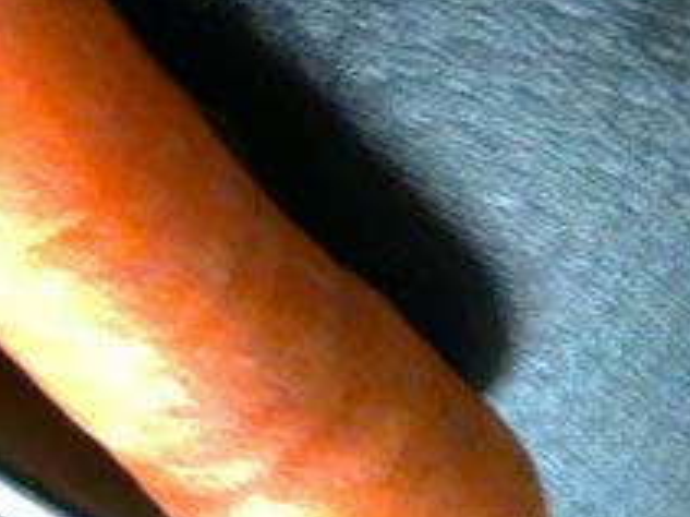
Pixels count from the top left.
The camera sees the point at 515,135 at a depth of 3.9 in.
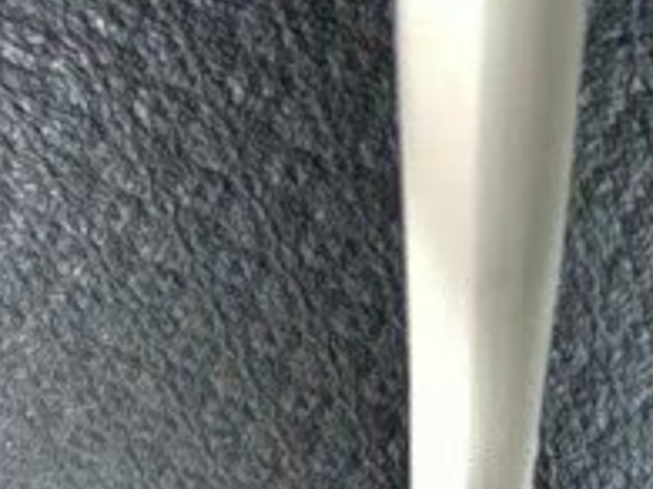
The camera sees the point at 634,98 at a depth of 2.6 in.
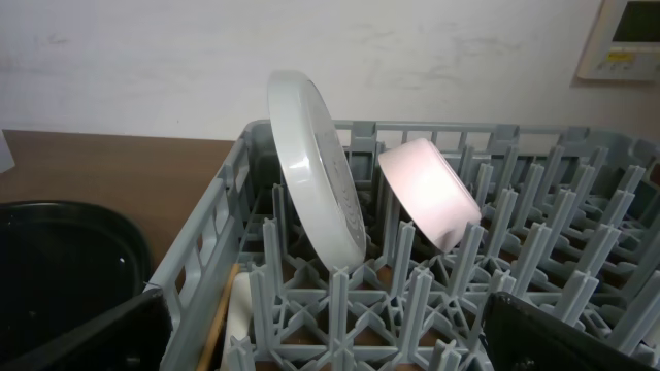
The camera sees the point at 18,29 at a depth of 22.7 in.
